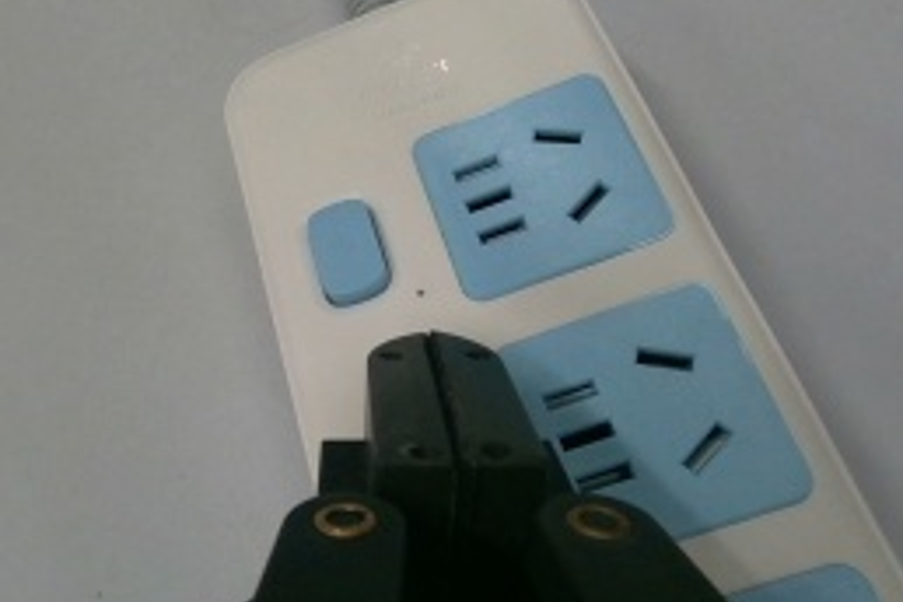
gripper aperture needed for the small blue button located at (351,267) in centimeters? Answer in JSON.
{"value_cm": 1.1}

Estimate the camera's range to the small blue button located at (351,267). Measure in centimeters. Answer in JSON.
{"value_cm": 12.5}

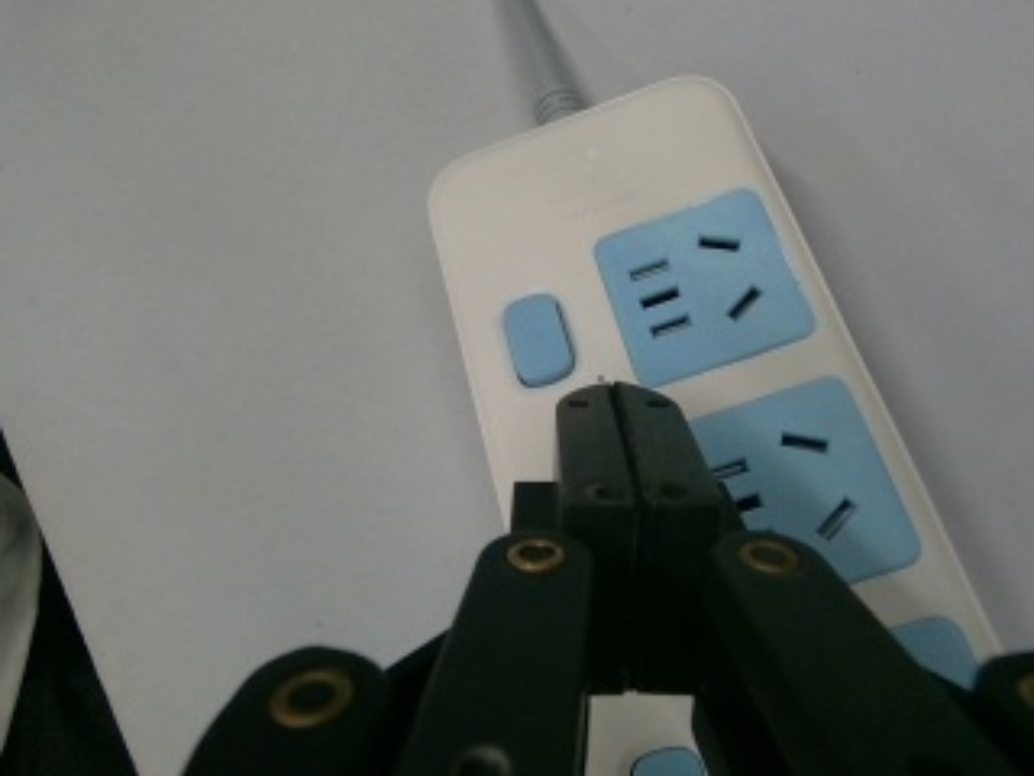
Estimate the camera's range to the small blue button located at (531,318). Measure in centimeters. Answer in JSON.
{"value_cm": 13.8}

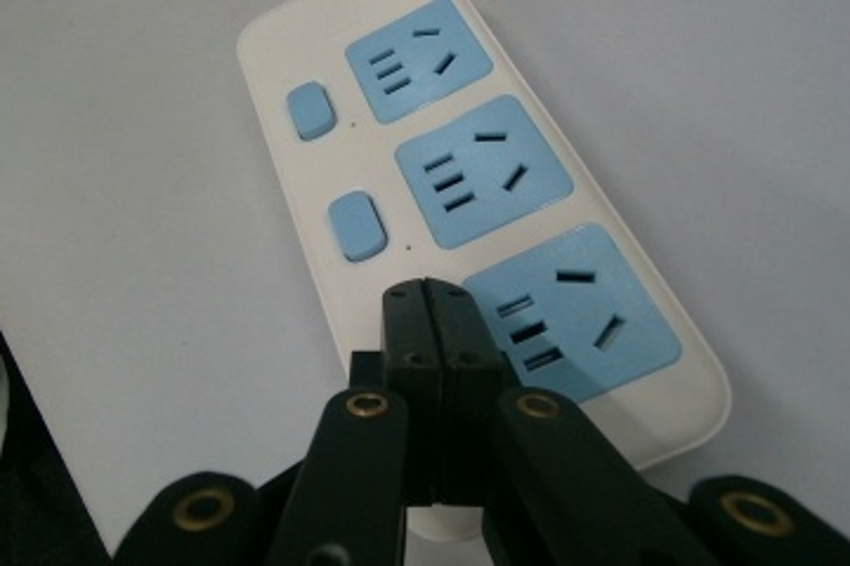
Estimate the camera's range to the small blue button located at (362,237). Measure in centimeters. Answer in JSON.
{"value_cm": 12.6}

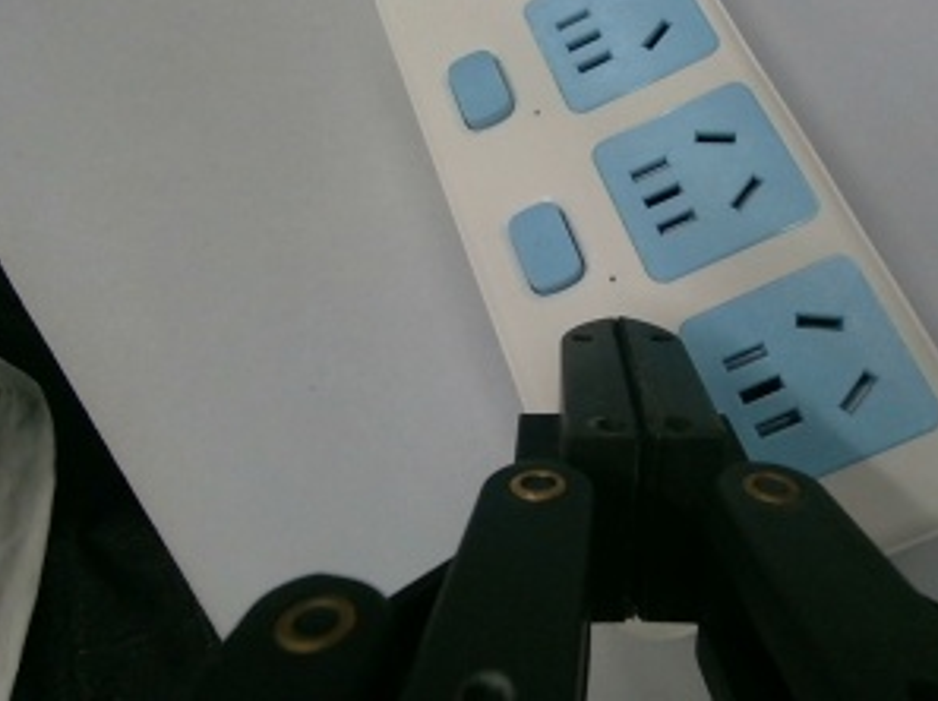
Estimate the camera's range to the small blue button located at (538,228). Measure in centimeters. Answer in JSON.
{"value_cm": 13.7}

